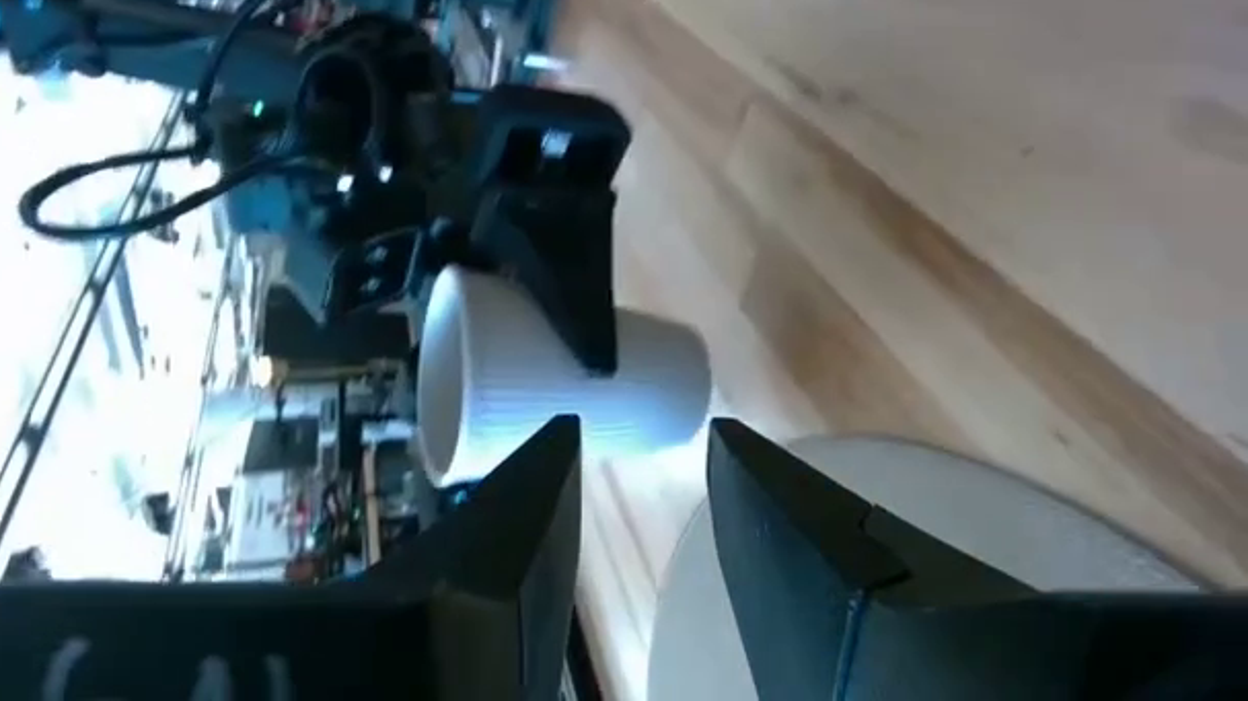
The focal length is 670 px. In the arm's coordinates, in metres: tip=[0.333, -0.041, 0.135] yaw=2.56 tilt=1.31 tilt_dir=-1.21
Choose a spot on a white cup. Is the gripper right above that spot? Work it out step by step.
White cup: at (500, 375)
Where the gripper would land: (1225, 466)
Error right in the image: about -0.129 m
Error up in the image: about 0.037 m
Image right, in the arm's axes = (cos(yaw), sin(yaw)) = (cos(2.56), sin(2.56)) = (-0.836, 0.549)
Image up, in the arm's axes = (-sin(yaw), cos(yaw)) = (-0.549, -0.836)
Move = error right * image right + error up * image up = -0.129 * (-0.836, 0.549) + 0.037 * (-0.549, -0.836) = (0.088, -0.102) m
New position = tip + move = (0.333, -0.041) + (0.088, -0.102) = (0.421, -0.143) m
Distance to move = sqrt(0.088^2 + (-0.102)^2) = 0.135 m
Lined up (within 0.02 m)? 0.135 >= 0.02, so no
